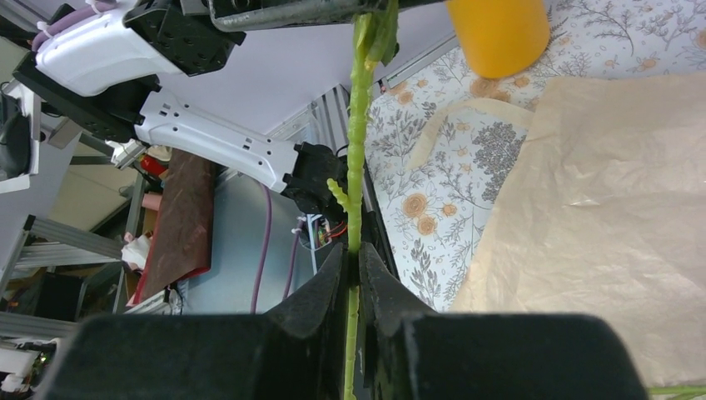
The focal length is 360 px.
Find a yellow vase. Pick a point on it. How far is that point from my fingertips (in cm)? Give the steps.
Where the fingertips would meet: pixel (354, 248), depth ≈ 14.9 cm
Yellow vase: pixel (501, 27), depth ≈ 47.3 cm
Ahead = object depth − fingertip depth = 47.3 − 14.9 = 32.4 cm
Right of the fingertips ≈ 19.3 cm
Down from the fingertips ≈ -25.3 cm
Straight-line distance = √(ahead² + right² + down²) = √(32.4² + 19.3² + (-25.3)²) = 45.4 cm
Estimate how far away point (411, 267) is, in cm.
50.3
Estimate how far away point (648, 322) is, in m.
0.338
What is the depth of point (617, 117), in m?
0.414
